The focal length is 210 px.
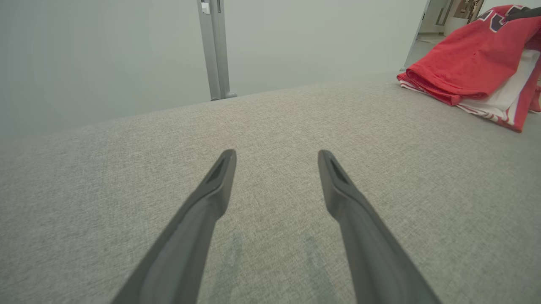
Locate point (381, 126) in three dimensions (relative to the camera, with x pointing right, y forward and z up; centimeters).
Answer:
(14.0, 26.0, 2.3)

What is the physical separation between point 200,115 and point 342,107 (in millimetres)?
205

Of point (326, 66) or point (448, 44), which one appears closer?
point (448, 44)

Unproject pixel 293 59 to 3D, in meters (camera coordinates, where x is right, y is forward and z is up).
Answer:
(0.081, 0.737, 0.309)

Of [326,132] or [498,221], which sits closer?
[498,221]

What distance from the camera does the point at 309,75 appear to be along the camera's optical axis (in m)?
0.810

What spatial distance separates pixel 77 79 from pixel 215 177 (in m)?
0.590

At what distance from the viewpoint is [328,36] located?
2.499 feet

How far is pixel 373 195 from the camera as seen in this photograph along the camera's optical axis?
17.0 centimetres

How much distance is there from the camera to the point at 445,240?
5.58 inches

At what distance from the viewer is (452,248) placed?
137 mm

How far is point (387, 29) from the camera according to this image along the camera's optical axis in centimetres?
88.2

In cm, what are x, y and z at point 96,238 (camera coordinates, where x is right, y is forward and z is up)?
(-11.6, 13.0, -6.2)

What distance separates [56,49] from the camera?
0.412 meters

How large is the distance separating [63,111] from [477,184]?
764mm

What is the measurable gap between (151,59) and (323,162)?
578 millimetres

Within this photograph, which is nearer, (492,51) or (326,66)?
(492,51)

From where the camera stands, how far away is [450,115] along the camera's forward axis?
0.994 feet

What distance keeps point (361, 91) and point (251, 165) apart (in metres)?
0.283

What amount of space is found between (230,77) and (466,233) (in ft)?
2.132

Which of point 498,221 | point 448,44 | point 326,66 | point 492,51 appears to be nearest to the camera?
point 498,221

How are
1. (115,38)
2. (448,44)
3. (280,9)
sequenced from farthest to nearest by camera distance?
(280,9) > (115,38) > (448,44)

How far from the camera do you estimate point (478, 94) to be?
12.05 inches
